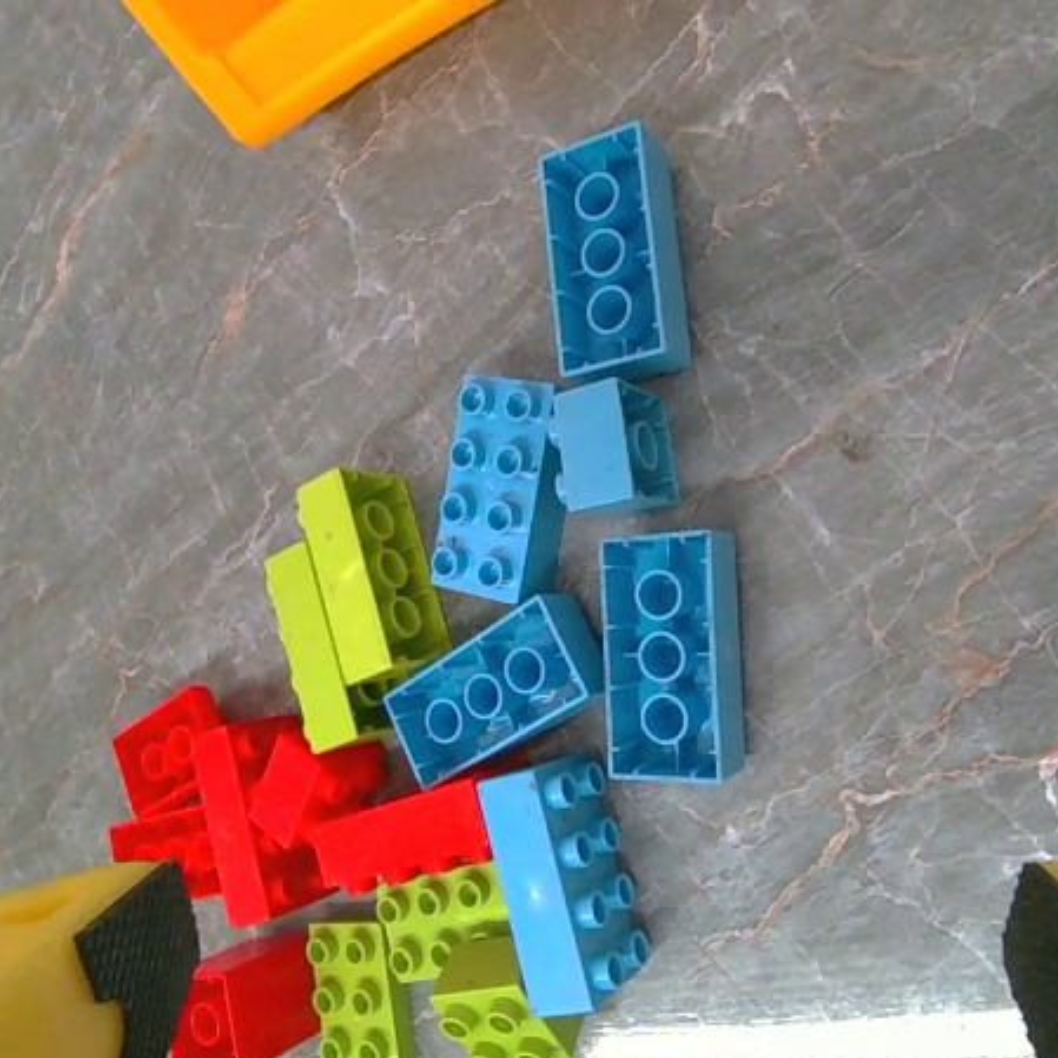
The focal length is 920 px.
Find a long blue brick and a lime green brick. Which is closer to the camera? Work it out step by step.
Long blue brick: pixel (675, 724), depth ~ 24.3 cm
Lime green brick: pixel (361, 1002), depth ~ 29.6 cm
Compare the depths: 24.3 < 29.6
Closer to the camera: long blue brick
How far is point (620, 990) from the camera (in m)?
0.266
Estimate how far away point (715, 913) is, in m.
0.253
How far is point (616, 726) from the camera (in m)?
0.243
